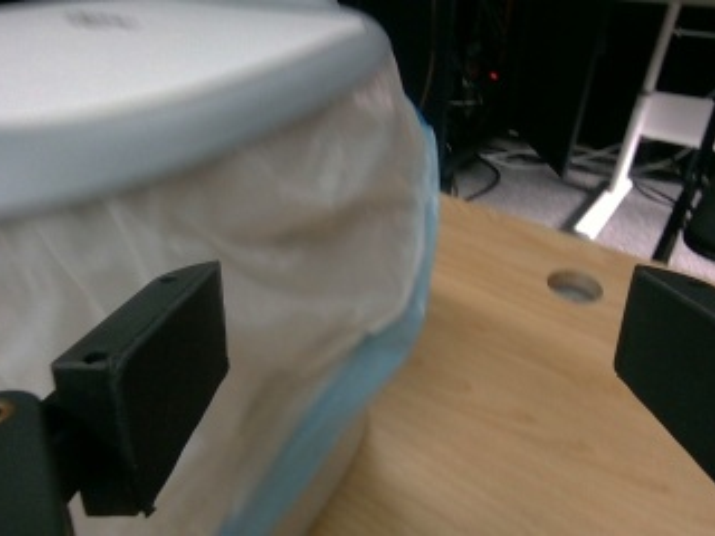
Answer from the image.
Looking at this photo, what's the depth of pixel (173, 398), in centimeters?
Around 7.6cm.
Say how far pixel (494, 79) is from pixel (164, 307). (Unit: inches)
Around 92.1in.
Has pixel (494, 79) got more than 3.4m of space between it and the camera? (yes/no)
No.
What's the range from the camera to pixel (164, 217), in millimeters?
Around 116mm.
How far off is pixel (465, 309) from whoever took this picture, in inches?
Around 16.9in.
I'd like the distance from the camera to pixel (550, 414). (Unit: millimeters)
Around 337mm.
